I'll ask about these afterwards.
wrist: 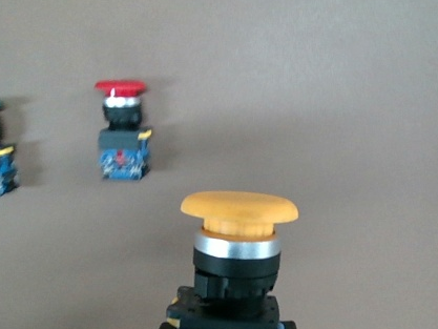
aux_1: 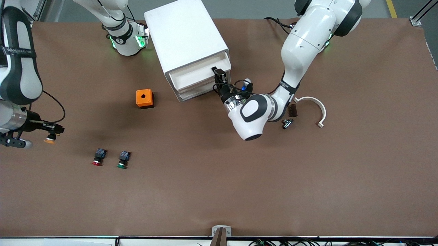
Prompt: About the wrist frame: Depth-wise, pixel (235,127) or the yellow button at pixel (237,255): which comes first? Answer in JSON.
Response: {"estimate": "yellow button at pixel (237,255)"}

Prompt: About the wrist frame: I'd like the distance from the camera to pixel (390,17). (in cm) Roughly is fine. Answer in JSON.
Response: {"estimate_cm": 32}

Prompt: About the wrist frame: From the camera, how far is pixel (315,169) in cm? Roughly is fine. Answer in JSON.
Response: {"estimate_cm": 35}

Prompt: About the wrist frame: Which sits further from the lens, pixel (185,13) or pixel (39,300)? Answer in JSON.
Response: {"estimate": "pixel (39,300)"}

